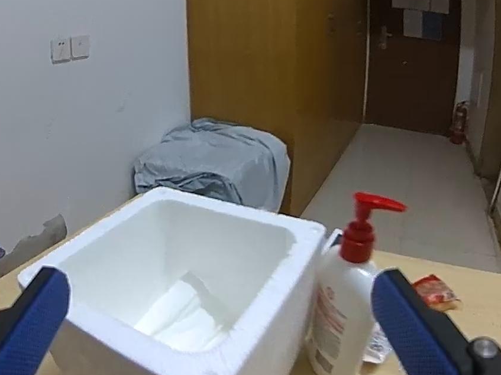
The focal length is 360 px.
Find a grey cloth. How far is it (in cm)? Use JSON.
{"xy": [213, 160], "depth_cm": 152.5}
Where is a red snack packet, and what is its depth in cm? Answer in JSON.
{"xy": [435, 290], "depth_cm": 37.3}
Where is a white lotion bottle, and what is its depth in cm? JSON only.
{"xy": [343, 320], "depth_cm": 26.4}
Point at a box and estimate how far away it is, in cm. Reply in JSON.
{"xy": [160, 373], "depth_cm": 15.9}
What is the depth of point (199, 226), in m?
0.333
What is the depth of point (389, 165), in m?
2.765
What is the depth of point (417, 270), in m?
0.449
